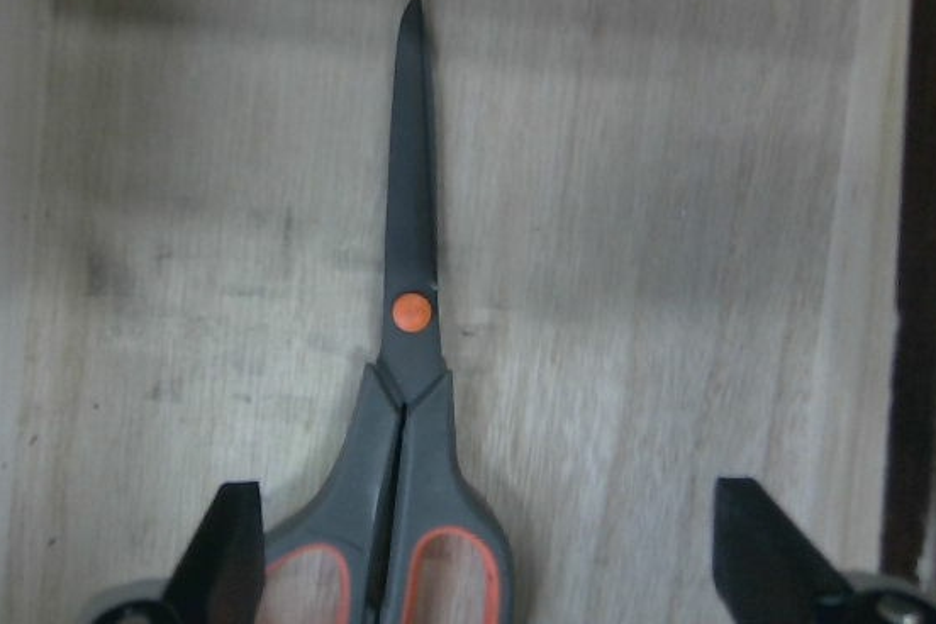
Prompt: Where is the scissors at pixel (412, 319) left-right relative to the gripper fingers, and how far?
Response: 0.6 inches to the left

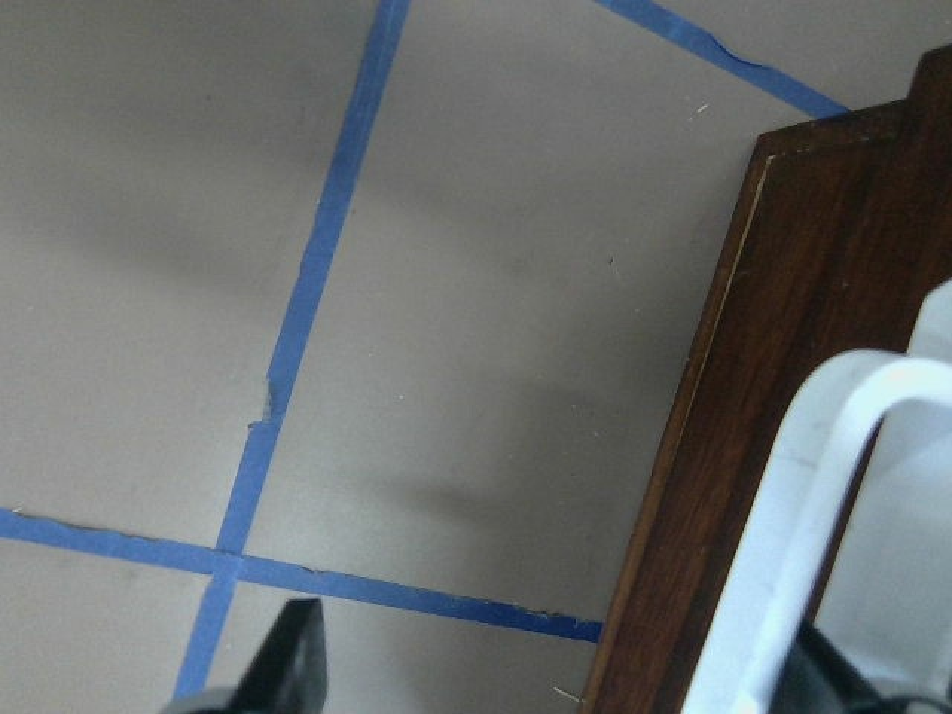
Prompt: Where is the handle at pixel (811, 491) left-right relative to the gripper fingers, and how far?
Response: 2.3 inches to the right

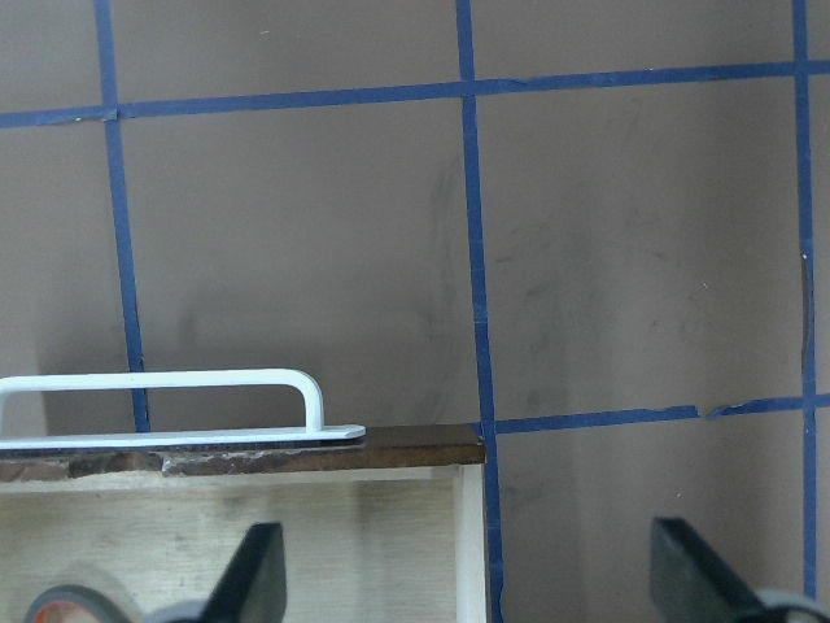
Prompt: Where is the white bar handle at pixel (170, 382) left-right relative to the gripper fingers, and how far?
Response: 7.4 inches to the left

